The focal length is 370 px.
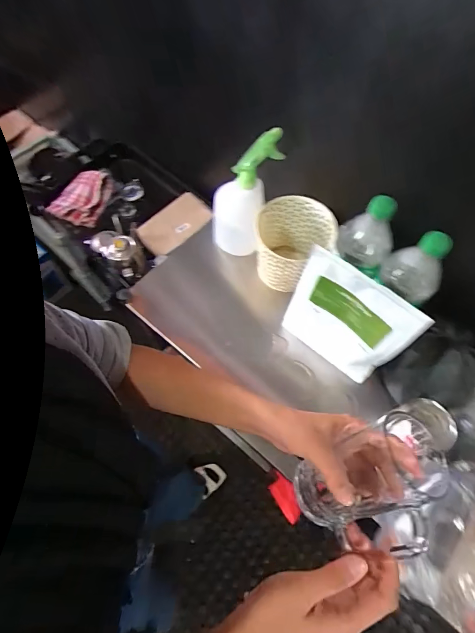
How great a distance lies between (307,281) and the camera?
22.62 inches

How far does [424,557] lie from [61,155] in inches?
53.60

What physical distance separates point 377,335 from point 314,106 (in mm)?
508

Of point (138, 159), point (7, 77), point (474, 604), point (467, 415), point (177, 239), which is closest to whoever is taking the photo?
point (474, 604)

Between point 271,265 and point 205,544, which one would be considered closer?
point 271,265

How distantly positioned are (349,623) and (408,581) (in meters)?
0.334

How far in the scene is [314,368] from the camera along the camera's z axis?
0.701 metres

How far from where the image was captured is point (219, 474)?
4.175 ft

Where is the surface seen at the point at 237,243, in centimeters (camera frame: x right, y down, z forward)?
(0.0, -14.9, 75.5)

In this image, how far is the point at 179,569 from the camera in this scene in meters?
1.186

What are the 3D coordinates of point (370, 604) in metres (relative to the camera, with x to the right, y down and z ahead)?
(0.101, 0.219, 0.280)

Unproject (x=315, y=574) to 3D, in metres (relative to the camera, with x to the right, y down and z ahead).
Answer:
(0.060, 0.198, 0.283)

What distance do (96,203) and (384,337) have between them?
747 mm

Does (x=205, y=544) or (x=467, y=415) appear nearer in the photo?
(x=467, y=415)

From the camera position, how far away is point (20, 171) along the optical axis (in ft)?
4.073

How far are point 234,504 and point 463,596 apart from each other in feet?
2.825

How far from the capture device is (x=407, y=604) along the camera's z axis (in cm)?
114.2

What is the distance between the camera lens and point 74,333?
0.345 metres

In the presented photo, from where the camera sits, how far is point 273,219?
72.4 cm

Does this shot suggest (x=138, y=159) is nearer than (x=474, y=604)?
No

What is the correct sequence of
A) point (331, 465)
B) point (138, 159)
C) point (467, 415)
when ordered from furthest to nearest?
point (138, 159) > point (467, 415) > point (331, 465)

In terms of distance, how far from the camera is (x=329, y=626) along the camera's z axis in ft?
0.907

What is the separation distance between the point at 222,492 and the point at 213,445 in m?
0.169
